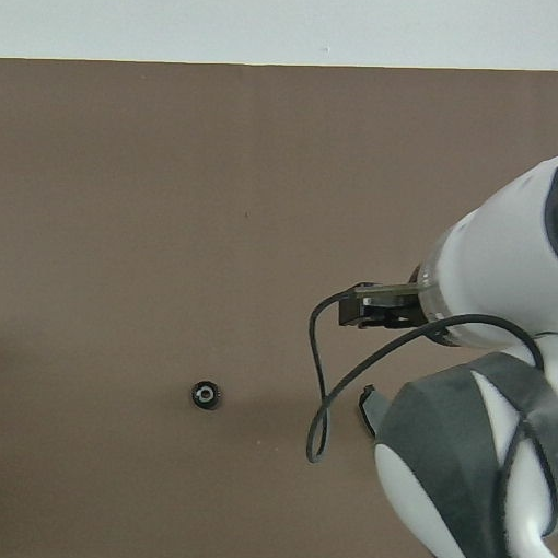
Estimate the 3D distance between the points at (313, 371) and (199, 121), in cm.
33.9
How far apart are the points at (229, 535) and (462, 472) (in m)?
0.53
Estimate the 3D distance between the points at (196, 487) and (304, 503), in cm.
12.6
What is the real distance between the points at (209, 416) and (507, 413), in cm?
52.9
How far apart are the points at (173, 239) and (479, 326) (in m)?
0.51
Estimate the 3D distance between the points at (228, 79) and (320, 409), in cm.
42.4
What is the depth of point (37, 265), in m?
0.89
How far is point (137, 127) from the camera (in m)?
0.92
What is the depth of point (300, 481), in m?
0.86
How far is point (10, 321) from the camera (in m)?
0.89
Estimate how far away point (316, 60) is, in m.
0.93
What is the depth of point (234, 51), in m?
0.93
